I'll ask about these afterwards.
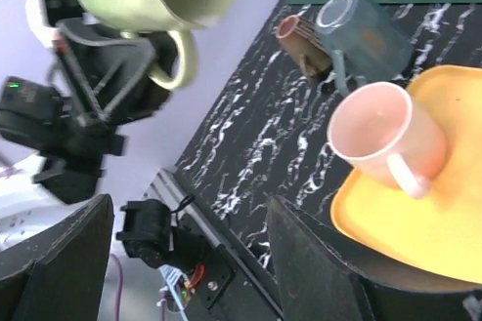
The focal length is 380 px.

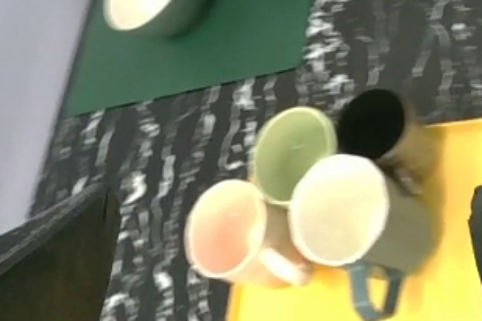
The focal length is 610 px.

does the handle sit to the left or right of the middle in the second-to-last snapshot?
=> right
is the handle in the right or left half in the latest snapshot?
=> right
